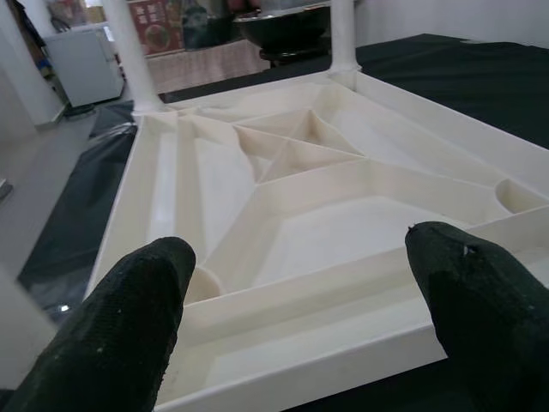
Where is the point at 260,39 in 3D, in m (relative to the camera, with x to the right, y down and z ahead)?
(-0.049, -0.469, 0.966)

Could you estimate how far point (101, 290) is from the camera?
69 mm

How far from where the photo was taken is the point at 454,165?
0.893ft

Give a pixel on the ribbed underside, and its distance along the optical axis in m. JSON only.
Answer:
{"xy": [292, 181], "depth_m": 0.270}

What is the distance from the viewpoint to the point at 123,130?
1.628ft

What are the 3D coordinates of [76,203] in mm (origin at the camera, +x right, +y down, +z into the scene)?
(-200, -4, 345)

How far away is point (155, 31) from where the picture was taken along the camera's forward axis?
1.056 metres

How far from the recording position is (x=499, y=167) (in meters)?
0.241

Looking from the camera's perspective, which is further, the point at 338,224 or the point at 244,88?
the point at 244,88

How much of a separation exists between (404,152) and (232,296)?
0.737 ft

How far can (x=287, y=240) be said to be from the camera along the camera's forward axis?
0.810ft

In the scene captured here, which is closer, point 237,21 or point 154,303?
point 154,303

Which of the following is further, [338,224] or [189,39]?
[189,39]

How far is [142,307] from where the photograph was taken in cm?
7.1

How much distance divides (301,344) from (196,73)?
3.617ft

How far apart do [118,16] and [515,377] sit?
51.8 cm

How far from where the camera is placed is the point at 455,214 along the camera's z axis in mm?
232

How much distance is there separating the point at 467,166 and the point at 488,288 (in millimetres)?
225
